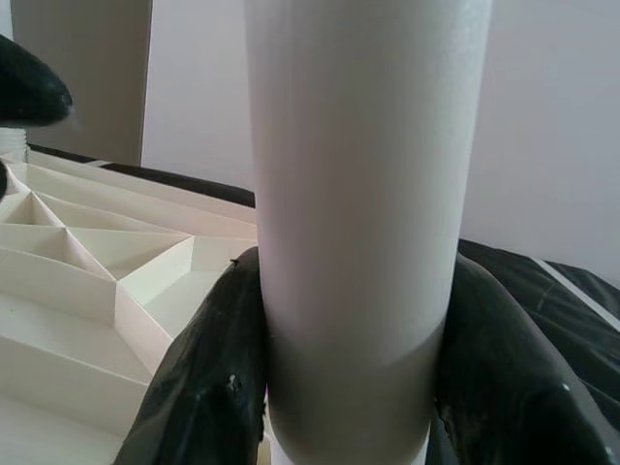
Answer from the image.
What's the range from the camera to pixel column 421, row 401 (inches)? 2.7 inches.
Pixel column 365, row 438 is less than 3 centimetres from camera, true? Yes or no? No.
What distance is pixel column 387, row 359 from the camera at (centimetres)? 6.2 centimetres.
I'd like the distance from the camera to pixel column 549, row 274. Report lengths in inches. 23.6 inches.
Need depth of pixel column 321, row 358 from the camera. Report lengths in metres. 0.065 metres.
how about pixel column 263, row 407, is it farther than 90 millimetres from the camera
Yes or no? No.
